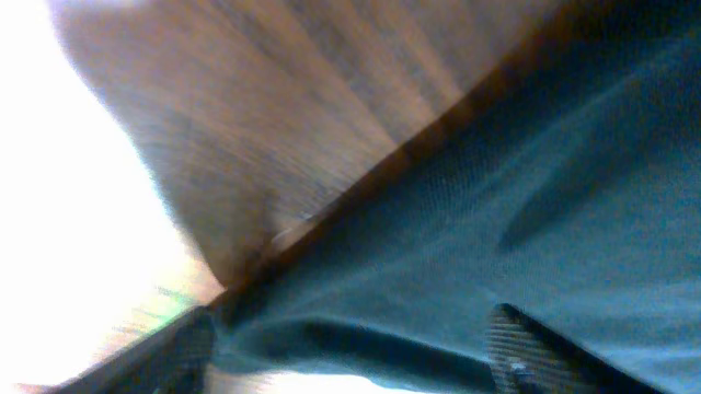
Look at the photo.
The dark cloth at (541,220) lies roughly 6 cm from the fingertips.
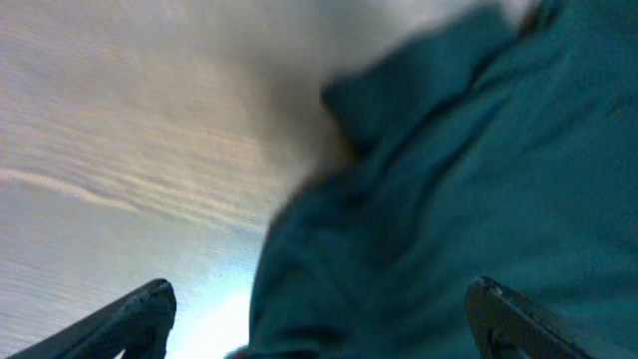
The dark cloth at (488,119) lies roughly 28 cm from the fingertips.
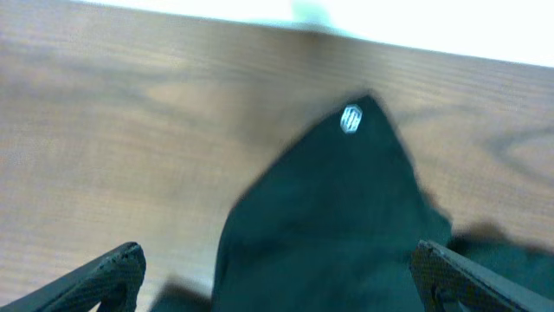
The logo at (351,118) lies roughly 20 cm from the fingertips.
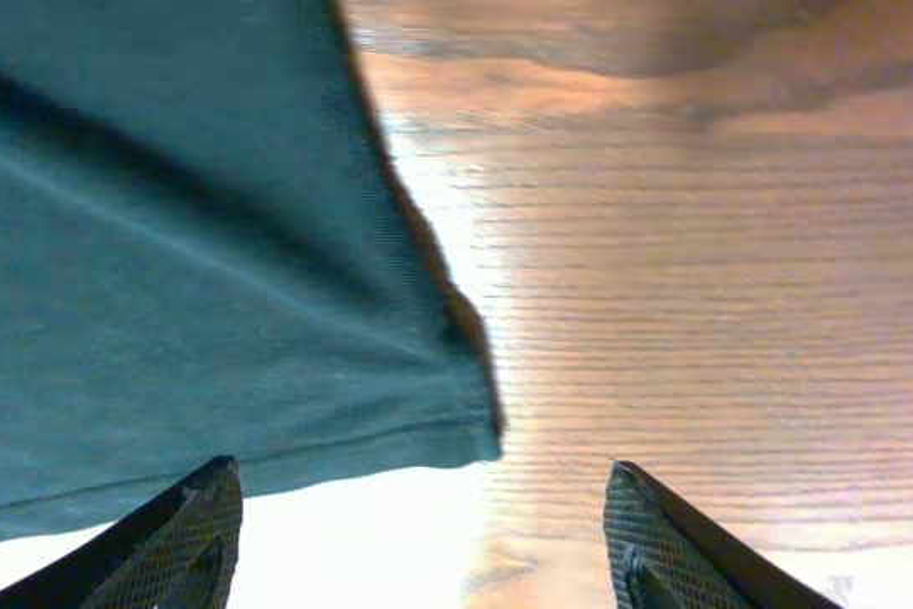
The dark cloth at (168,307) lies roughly 12 cm from the fingertips.
